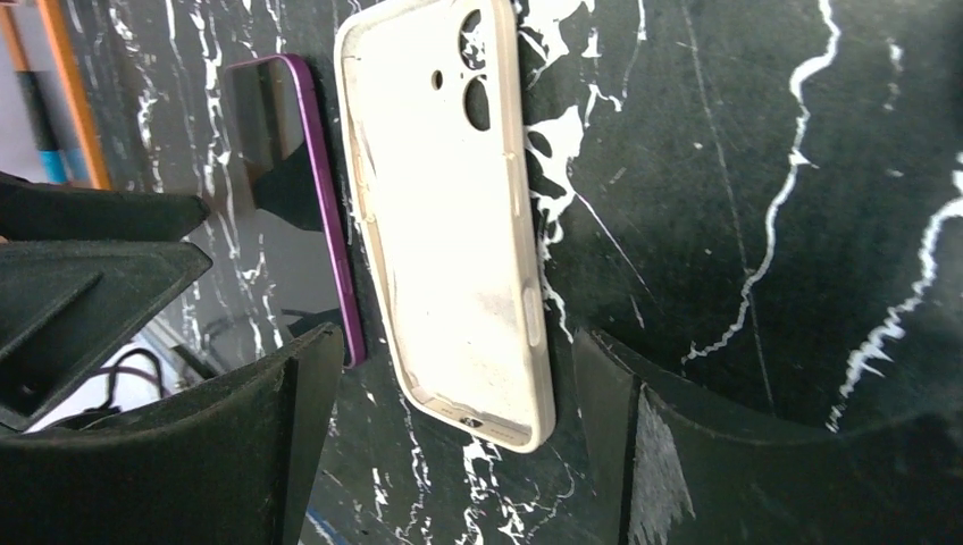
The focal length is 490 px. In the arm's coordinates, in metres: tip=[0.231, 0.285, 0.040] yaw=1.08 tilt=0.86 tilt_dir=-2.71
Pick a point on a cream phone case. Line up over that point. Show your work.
Cream phone case: at (440, 181)
Going straight down, the gripper lands at: (504, 311)
Gap right in the image: about -0.028 m
Gap up in the image: about 0.040 m
Image right, in the arm's axes = (cos(yaw), sin(yaw)) = (cos(1.08), sin(1.08)) = (0.471, 0.882)
Image up, in the arm's axes = (-sin(yaw), cos(yaw)) = (-0.882, 0.471)
Move = gap right * image right + gap up * image up = -0.028 * (0.471, 0.882) + 0.040 * (-0.882, 0.471) = (-0.048, -0.006) m
New position = tip + move = (0.231, 0.285) + (-0.048, -0.006) = (0.183, 0.279) m
Length of the move = sqrt((-0.048)^2 + (-0.006)^2) = 0.048 m
Lined up to begin with (within 0.02 m)? 0.048 >= 0.02, so no
